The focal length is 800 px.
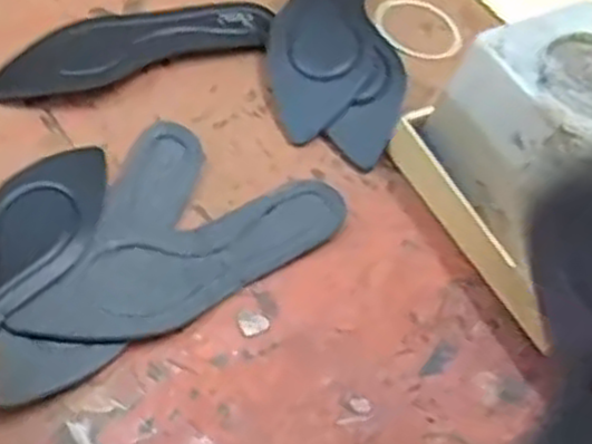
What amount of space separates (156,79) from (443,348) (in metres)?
0.301

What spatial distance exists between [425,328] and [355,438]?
0.103 m

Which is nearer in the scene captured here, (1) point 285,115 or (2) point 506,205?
(2) point 506,205

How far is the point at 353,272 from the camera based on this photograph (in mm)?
582

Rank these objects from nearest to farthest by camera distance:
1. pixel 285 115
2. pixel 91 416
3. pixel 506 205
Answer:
1. pixel 91 416
2. pixel 506 205
3. pixel 285 115

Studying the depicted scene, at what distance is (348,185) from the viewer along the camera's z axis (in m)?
0.628

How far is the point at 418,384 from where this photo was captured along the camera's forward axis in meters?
0.547

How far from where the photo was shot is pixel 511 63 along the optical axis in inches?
22.29

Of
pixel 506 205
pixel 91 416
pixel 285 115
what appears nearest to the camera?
pixel 91 416

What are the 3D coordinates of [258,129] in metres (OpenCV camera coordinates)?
(-0.034, -0.070, 0.642)

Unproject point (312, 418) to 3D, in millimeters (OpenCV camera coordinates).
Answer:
(9, 125, 511)

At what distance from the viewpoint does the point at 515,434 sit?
54.0cm

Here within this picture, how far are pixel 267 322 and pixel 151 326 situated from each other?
8.0cm

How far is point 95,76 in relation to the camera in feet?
2.065

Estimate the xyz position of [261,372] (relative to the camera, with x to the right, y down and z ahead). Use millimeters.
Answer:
(-23, 98, 519)

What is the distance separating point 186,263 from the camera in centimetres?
54.8

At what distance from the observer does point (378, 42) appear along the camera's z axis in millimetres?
689

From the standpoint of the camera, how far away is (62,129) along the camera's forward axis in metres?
0.600

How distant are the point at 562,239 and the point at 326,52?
0.402 meters

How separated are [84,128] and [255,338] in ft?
0.703

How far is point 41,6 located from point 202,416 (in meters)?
0.388
